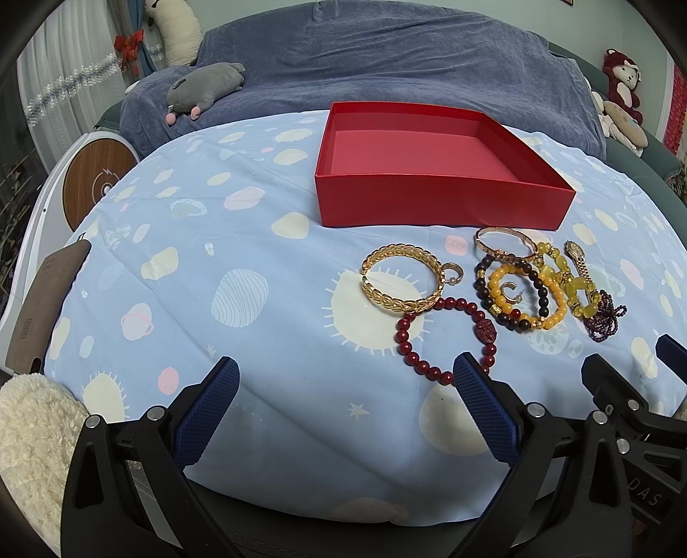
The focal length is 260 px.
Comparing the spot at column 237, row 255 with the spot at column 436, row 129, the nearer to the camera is the spot at column 237, row 255.
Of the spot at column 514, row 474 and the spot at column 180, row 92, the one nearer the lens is the spot at column 514, row 474.
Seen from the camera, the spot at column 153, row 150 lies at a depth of 84.0 centimeters.
